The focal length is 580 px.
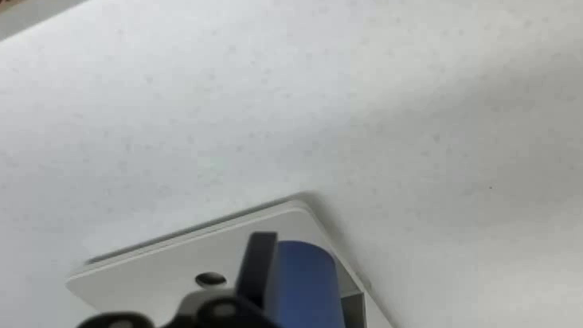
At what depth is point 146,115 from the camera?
1.065 feet

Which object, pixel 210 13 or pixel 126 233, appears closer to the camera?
pixel 210 13

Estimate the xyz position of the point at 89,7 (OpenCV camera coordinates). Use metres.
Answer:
(-0.094, -0.073, 0.283)

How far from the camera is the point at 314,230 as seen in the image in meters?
0.356

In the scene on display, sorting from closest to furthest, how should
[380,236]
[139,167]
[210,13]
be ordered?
[210,13] < [139,167] < [380,236]

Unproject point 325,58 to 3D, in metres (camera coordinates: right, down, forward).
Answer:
(0.017, -0.053, 0.295)

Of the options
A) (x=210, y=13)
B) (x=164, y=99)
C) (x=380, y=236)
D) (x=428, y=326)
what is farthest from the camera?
(x=428, y=326)

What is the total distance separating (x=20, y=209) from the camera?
1.245ft

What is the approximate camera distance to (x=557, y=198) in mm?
360

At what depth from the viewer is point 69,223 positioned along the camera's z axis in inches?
15.28

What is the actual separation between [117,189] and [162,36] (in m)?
0.116

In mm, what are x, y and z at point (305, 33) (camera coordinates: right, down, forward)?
(7, -63, 286)

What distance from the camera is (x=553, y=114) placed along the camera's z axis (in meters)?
0.315

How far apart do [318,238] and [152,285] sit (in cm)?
12.1

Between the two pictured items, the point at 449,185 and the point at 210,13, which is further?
the point at 449,185

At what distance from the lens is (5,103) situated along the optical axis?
1.057 ft

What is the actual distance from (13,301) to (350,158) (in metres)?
0.289

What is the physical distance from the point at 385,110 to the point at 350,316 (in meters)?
0.151

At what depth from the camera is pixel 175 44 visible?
0.294 m

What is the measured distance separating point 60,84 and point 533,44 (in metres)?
0.241

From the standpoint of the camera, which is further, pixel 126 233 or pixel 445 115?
pixel 126 233

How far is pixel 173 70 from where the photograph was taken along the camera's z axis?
11.96 inches

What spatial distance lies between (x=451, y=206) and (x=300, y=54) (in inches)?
5.79
